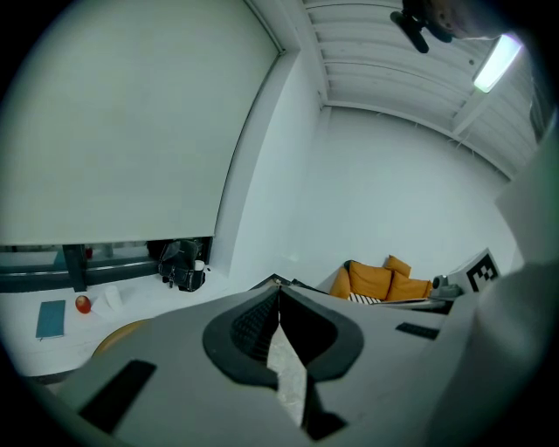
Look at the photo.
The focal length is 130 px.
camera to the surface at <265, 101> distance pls 81.6 cm
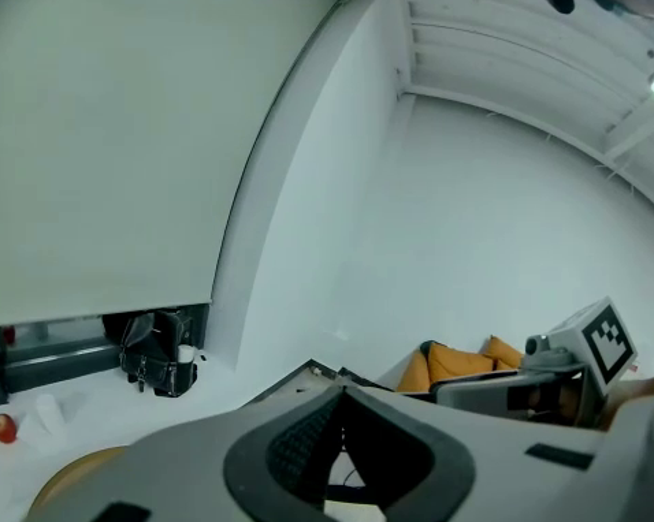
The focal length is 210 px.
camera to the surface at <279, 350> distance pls 118.0 cm
